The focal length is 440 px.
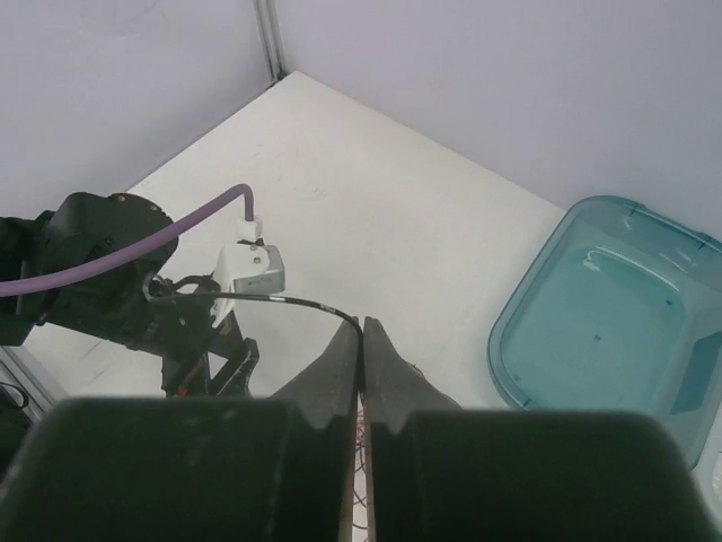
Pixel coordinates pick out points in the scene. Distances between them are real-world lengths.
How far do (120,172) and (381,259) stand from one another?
525 mm

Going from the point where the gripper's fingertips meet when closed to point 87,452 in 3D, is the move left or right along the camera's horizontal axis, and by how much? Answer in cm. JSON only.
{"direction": "left", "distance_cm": 1.9}

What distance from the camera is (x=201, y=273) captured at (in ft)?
2.229

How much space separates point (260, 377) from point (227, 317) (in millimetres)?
248

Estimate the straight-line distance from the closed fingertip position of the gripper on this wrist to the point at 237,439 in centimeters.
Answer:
11.8

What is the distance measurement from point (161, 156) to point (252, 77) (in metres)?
0.258

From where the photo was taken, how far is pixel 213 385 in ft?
1.173

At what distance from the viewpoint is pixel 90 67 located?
2.216ft

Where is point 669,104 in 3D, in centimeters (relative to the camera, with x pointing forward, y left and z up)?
(52.4, -37.0, 20.7)

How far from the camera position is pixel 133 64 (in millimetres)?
727

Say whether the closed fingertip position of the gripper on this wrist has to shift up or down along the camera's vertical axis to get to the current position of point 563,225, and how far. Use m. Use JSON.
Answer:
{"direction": "up", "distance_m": 0.091}

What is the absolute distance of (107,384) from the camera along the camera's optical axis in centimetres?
59.0

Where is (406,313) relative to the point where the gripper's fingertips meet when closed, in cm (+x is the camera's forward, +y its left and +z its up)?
(49.2, -6.6, -3.5)

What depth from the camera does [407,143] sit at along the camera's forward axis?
820 mm

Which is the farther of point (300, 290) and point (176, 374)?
point (300, 290)

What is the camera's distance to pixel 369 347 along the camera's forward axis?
0.366ft

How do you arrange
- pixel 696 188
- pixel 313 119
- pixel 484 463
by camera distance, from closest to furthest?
pixel 484 463
pixel 696 188
pixel 313 119

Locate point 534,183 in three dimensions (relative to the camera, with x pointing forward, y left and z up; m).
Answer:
(0.738, -0.290, 0.157)

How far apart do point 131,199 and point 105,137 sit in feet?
1.854

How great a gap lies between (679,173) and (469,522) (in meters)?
0.697

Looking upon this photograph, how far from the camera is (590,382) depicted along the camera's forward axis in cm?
58.4

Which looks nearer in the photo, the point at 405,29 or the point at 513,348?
the point at 513,348

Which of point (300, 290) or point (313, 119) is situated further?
point (313, 119)

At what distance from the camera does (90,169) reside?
766mm

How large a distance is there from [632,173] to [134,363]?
744 mm

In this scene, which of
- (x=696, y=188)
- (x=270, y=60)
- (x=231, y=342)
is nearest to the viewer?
(x=231, y=342)

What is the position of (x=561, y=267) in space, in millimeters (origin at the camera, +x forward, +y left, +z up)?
(669, -304, 15)
